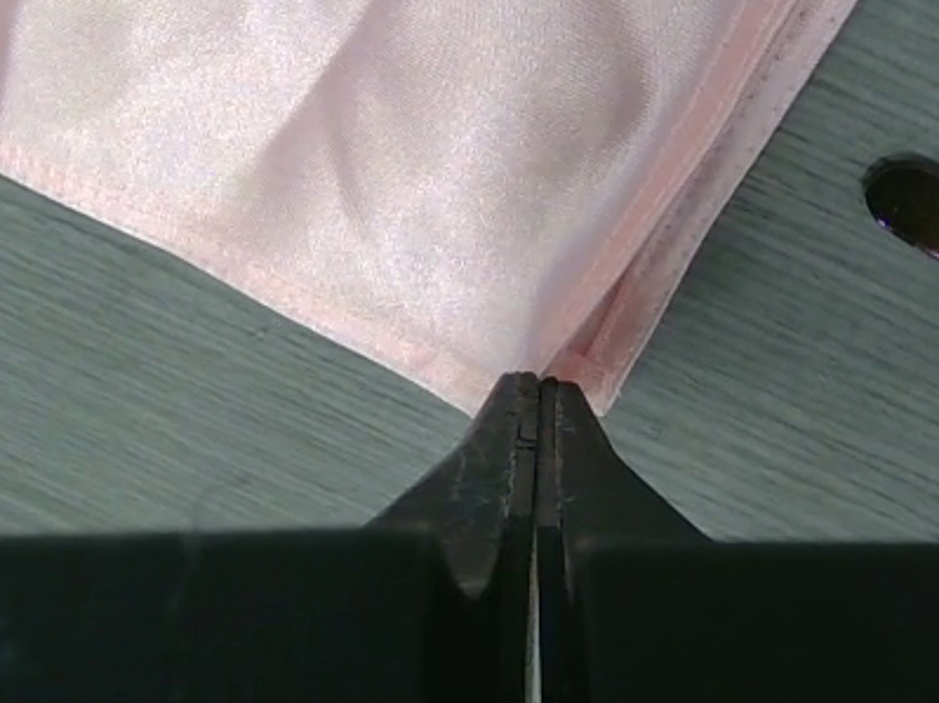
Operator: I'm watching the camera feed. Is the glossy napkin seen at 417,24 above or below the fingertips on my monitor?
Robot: Above.
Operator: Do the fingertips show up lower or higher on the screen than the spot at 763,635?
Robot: Higher.
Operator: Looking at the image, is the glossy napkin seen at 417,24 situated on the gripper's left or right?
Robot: left
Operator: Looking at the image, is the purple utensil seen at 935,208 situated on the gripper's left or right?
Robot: right
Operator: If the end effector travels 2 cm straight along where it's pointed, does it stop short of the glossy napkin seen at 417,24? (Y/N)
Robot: Y.
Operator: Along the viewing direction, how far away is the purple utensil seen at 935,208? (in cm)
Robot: 13.0
